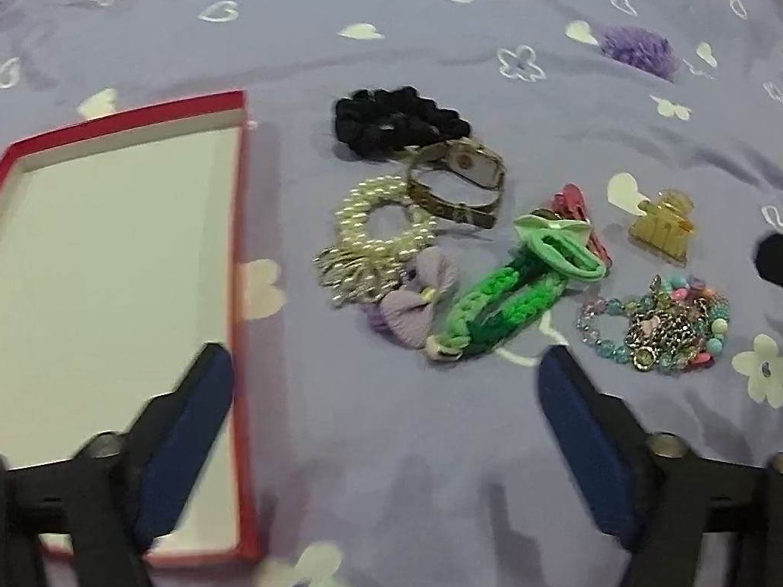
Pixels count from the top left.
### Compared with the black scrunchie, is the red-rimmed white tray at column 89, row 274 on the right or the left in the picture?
Left.

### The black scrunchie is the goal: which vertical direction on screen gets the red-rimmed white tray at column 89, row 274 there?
Up.

